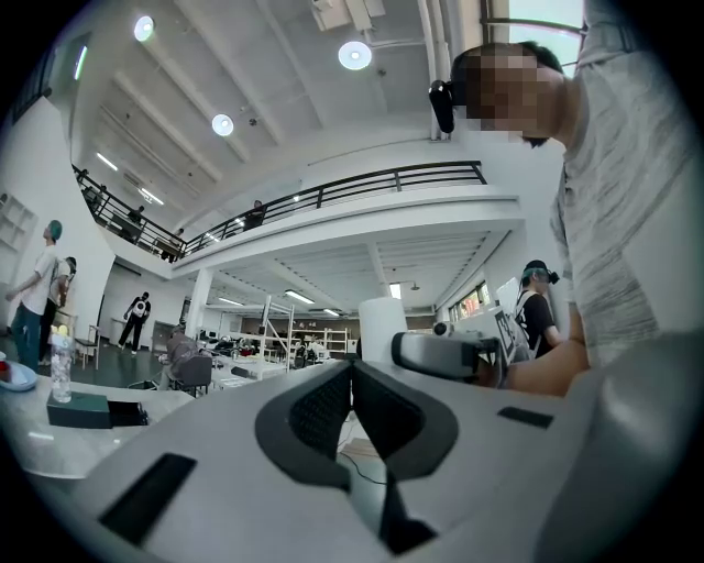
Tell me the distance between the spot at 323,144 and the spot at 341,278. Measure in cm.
329.9cm
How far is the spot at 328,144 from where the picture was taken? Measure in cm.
326.4cm
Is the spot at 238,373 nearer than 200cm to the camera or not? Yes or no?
no
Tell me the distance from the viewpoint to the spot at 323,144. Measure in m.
3.305m
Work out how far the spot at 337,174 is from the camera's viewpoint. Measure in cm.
292.1cm
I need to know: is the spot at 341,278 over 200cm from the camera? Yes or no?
yes
